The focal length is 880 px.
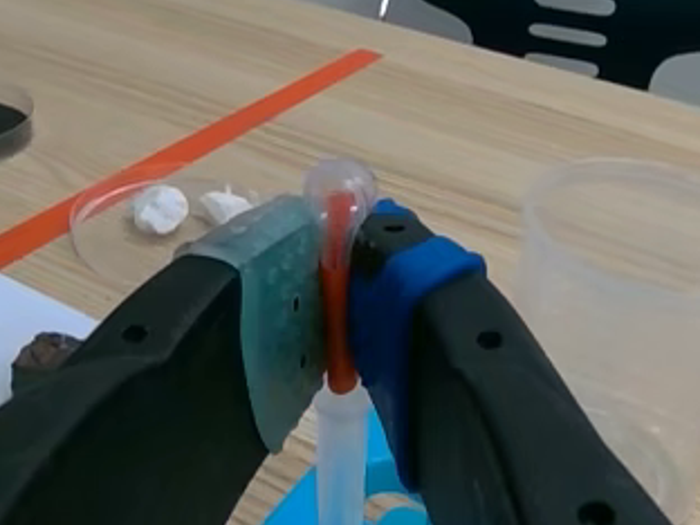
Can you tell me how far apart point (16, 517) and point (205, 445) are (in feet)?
0.101

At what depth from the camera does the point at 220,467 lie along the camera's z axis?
3.98 inches

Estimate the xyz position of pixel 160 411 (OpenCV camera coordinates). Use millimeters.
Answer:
(-18, 14, 87)

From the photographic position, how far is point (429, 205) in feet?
1.398

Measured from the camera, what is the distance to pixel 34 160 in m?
0.431

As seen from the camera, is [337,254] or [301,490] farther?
[301,490]

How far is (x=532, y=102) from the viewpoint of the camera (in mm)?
543

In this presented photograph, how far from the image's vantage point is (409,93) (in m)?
0.541

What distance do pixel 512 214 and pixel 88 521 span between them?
1.194ft

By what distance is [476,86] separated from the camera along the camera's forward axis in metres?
0.557

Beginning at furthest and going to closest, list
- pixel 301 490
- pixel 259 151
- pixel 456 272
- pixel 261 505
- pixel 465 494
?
pixel 259 151, pixel 261 505, pixel 301 490, pixel 456 272, pixel 465 494

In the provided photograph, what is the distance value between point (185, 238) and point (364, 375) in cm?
27.5

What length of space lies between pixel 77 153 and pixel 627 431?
0.307 m

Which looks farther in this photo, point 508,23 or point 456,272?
point 508,23

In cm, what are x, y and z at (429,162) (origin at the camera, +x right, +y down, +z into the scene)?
(4.3, -5.3, 46.4)

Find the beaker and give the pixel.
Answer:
(658, 312)

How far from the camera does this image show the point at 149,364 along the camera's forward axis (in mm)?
84

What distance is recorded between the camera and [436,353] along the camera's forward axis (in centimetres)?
9.2

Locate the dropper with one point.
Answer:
(335,463)
